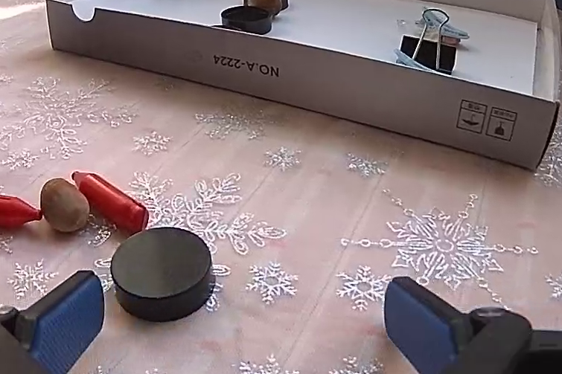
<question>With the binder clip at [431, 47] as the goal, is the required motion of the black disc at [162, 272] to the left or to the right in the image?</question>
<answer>right</answer>
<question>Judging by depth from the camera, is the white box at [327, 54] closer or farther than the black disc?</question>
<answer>farther</answer>
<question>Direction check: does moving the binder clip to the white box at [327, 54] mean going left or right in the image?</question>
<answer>left</answer>
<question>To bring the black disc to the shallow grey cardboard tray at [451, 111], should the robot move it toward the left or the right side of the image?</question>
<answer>right</answer>
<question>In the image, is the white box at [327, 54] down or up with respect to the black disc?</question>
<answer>up</answer>
